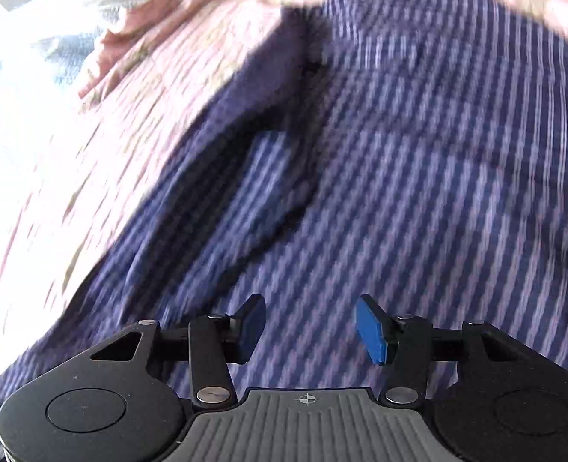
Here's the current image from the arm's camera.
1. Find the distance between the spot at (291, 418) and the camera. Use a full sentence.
Along the camera's viewing axis, the spot at (291, 418) is 53 mm out.
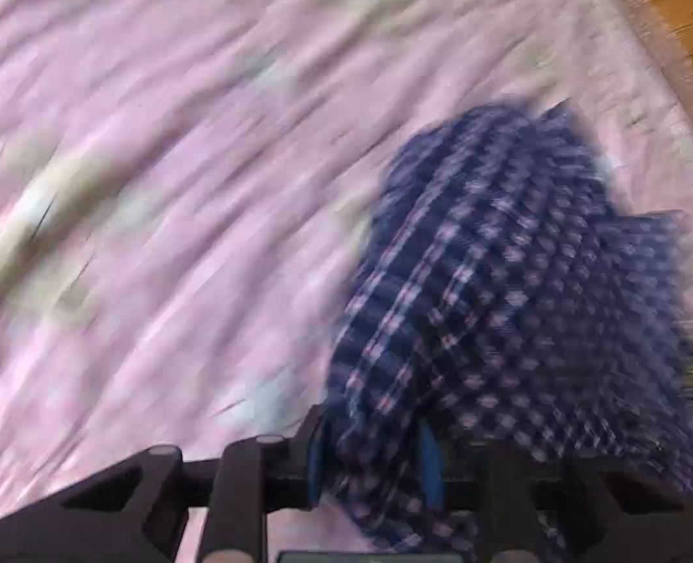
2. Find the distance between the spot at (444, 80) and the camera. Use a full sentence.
Along the camera's viewing axis, the spot at (444, 80) is 237 mm out.
